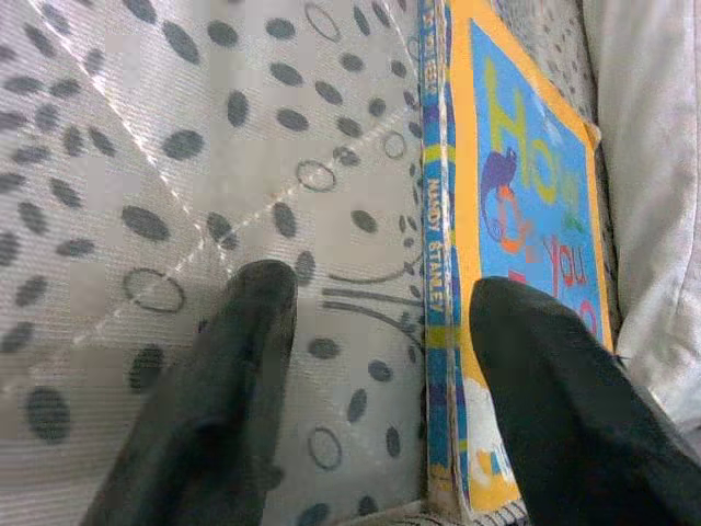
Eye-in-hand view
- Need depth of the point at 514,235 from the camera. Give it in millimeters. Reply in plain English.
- The camera is 177 millimeters from the point at 514,235.
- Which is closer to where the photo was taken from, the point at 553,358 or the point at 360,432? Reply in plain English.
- It looks like the point at 553,358 is nearer.
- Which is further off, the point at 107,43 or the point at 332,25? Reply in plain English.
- I think the point at 332,25.
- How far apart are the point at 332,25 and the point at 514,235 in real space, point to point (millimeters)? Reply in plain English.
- roughly 102 millimeters
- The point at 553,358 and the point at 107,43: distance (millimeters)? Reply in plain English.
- approx 103 millimeters
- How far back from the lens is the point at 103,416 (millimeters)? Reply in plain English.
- It's about 78 millimeters away.
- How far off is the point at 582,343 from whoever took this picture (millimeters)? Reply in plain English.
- Its depth is about 67 millimeters.
